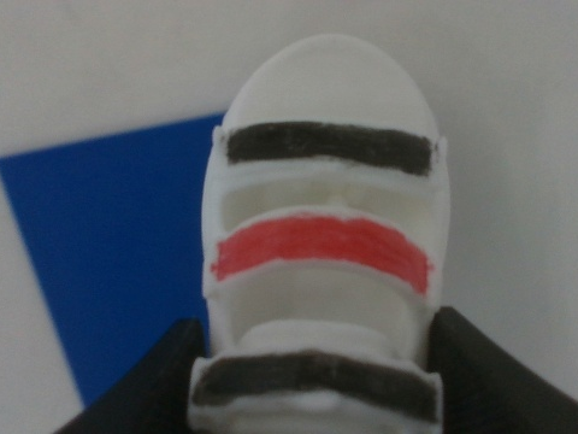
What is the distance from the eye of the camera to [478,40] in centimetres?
15.7

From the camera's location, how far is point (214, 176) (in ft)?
0.347

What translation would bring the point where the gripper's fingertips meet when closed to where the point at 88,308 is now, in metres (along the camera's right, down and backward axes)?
(-0.065, -0.005, -0.040)

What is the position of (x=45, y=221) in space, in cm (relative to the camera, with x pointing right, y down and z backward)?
(-6.7, 0.1, -15.3)

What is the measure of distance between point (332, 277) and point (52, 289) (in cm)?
9.7

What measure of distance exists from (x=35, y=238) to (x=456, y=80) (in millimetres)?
128

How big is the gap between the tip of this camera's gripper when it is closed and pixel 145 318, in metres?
0.065

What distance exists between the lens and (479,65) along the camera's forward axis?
15.8 cm

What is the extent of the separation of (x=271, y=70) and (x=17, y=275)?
0.097m

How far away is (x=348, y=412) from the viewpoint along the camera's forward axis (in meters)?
0.085

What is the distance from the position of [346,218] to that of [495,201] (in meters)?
0.090

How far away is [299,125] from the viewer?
101 millimetres

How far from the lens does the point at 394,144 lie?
4.01 inches

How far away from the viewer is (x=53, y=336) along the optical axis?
0.533 ft

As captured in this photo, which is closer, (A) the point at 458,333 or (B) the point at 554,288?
(A) the point at 458,333

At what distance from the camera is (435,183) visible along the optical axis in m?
0.101

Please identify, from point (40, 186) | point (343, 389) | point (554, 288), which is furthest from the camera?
point (554, 288)

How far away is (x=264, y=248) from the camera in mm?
97

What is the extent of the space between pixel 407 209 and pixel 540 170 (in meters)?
0.086

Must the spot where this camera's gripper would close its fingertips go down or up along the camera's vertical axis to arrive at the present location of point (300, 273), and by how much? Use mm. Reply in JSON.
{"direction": "up", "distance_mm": 21}

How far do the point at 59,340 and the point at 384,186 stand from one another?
0.370ft

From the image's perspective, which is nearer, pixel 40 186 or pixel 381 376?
pixel 381 376

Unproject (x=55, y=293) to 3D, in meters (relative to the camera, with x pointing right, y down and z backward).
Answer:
(-0.066, 0.022, -0.158)

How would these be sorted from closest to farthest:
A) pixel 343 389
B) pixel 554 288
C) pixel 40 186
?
pixel 343 389 → pixel 40 186 → pixel 554 288

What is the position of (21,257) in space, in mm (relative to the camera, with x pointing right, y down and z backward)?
(-75, 11, -156)

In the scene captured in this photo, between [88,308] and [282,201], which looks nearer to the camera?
[282,201]

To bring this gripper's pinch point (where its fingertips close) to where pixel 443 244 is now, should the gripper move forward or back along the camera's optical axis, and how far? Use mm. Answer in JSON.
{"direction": "forward", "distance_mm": 41}
